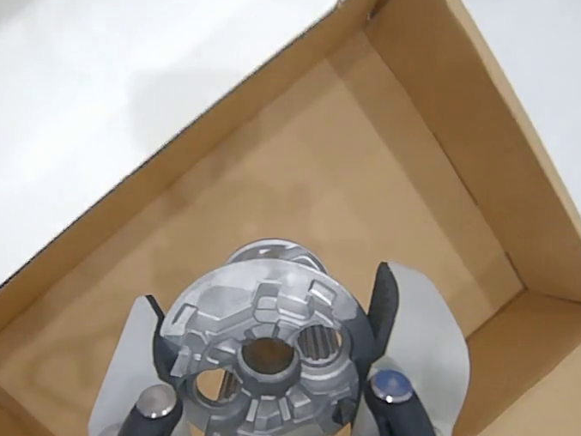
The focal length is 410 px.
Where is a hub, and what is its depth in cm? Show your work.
Location: (263, 361)
Endpoints: (208, 274), (327, 435)
Span in the image = sqrt((327 - 208)**2 + (435 - 274)**2) = 200 px
Real span ~ 5.6 cm
Distance = focal length * real span / span in the image = 410 * 5.6 / 200 = 11.5 cm
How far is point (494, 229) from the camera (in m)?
0.26
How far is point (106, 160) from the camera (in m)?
0.23
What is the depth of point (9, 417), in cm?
23.6
